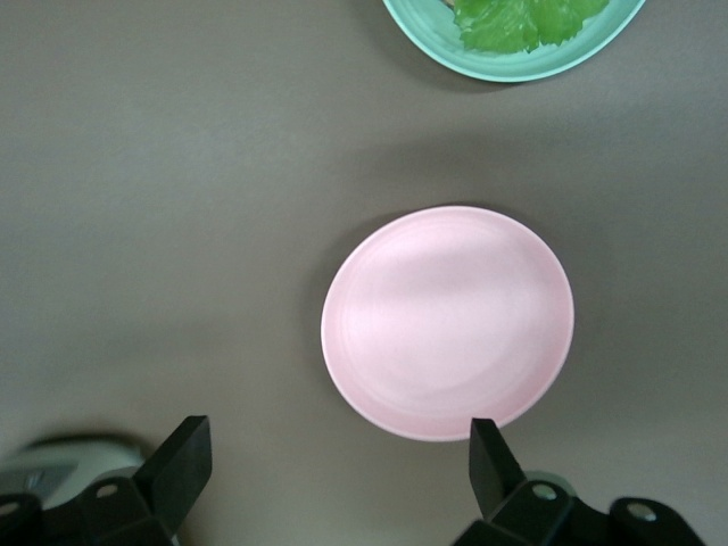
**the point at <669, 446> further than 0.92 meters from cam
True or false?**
False.

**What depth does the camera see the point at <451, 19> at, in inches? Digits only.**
11.9

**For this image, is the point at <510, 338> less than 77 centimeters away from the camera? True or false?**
True.

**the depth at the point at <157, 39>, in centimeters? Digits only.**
31.0

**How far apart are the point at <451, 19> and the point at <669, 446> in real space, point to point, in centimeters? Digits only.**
41.7

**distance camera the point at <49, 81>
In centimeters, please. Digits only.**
31.7

